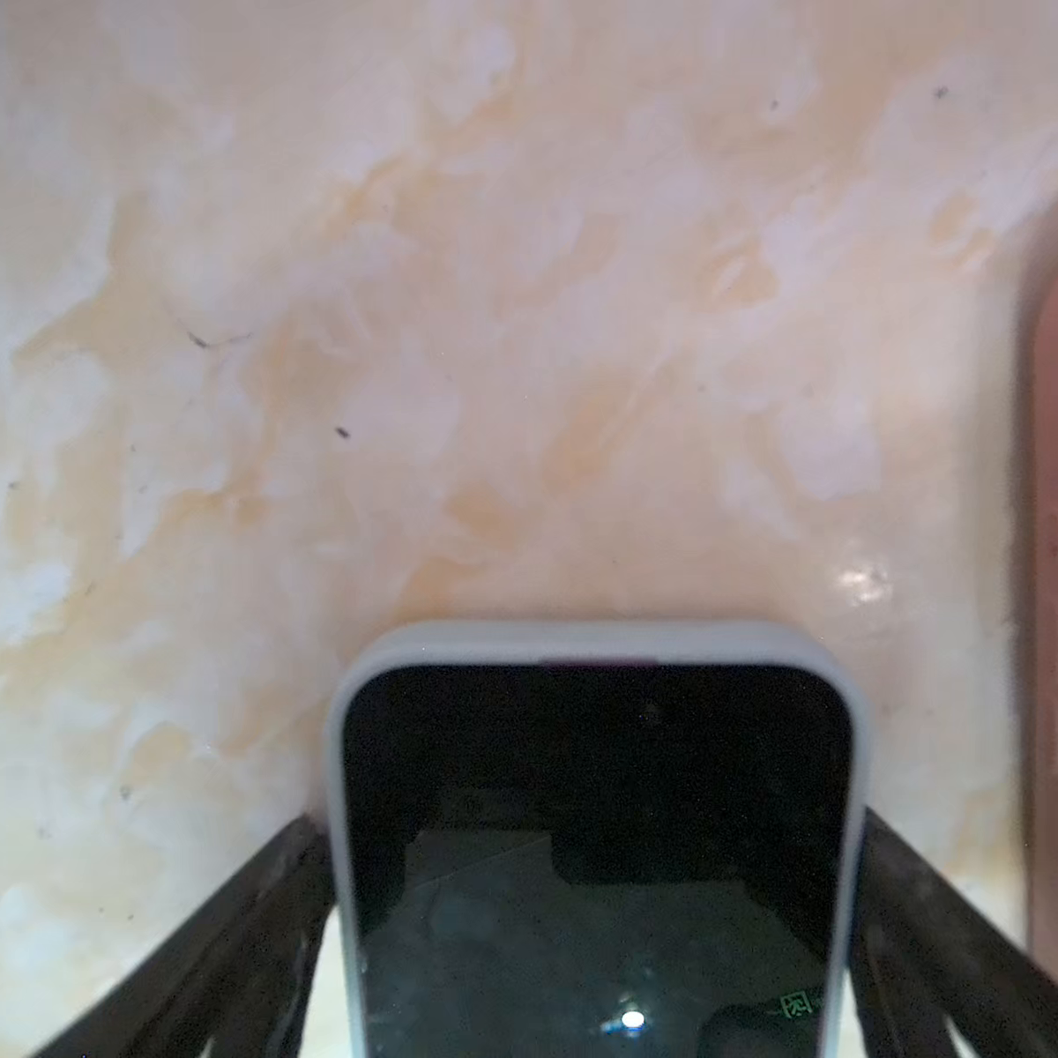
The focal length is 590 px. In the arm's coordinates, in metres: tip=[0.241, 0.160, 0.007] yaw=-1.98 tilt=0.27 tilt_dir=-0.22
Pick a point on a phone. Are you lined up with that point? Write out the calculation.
Phone: pixel (595, 791)
Where the gripper would land: (567, 840)
Error right in the picture ≈ 0.005 m
Error up in the picture ≈ 0.016 m
Picture right, in the arm's axes = (cos(yaw), sin(yaw)) = (cos(-1.98), sin(-1.98)) = (-0.398, -0.917)
Picture up, in the arm's axes = (-sin(yaw), cos(yaw)) = (0.917, -0.398)
Move = error right × picture right + error up × picture up = 0.005 × (-0.398, -0.917) + 0.016 × (0.917, -0.398) = (0.013, -0.011) m
Target = tip + move = (0.241, 0.160) + (0.013, -0.011) = (0.254, 0.149) m
Length of the move = √(0.013² + (-0.011)²) = 0.017 m
Lined up (within 0.02 m)? 0.017 < 0.02, so yes
